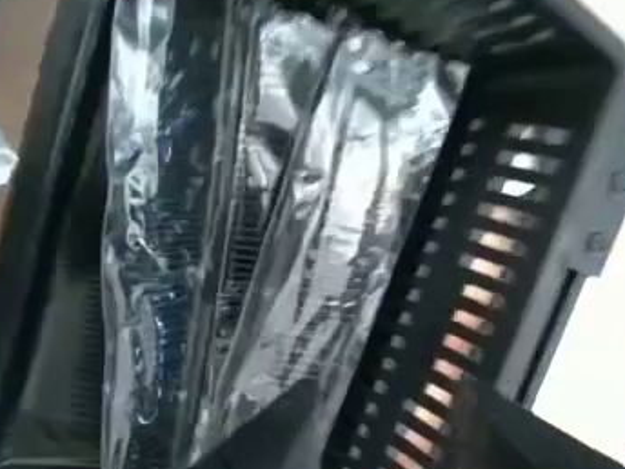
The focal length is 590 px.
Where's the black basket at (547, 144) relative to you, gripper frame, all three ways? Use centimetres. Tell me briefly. 4.2 centimetres to the right, 4.1 centimetres up and 5.3 centimetres forward, relative to the hand.
